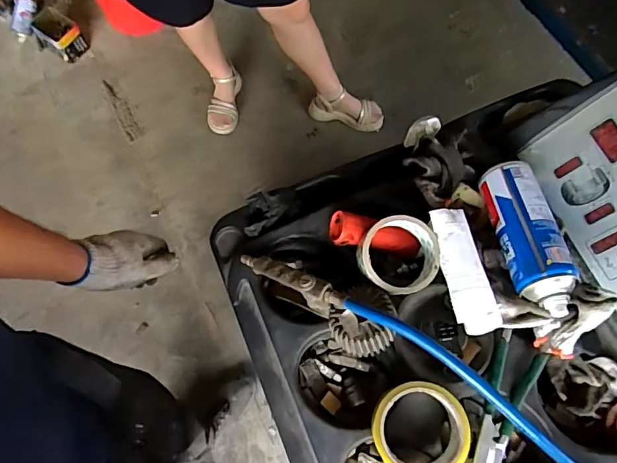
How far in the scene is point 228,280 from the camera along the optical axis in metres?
0.608

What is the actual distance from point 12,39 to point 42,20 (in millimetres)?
145

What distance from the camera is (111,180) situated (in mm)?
1592

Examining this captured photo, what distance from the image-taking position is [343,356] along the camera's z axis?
58.2cm

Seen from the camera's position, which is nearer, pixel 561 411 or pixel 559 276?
pixel 559 276

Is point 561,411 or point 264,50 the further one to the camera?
point 264,50

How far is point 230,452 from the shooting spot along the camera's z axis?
1234 millimetres

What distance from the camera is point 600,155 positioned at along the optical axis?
0.558 m

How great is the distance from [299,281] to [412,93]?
1.400 metres

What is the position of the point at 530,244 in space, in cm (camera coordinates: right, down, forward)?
(24.3, 1.4, 52.1)

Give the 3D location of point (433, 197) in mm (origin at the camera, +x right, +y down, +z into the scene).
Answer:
(150, -41, 572)

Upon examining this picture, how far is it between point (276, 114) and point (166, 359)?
0.869 metres

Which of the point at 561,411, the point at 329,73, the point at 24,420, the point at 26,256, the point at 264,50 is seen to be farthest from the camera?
the point at 264,50

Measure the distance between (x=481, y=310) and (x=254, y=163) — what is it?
3.974 feet

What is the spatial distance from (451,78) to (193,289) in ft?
3.886

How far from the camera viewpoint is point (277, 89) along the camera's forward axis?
1.688 metres

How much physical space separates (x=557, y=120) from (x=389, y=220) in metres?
0.250

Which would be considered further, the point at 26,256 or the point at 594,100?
the point at 594,100

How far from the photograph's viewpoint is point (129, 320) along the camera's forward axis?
1.361 m

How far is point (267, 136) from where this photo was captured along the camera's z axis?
1642 mm

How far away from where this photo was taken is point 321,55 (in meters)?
1.394

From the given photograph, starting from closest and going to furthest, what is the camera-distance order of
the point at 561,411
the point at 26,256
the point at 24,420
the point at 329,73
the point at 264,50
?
the point at 24,420, the point at 26,256, the point at 561,411, the point at 329,73, the point at 264,50

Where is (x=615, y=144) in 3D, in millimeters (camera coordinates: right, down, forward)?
(354, -100, 547)
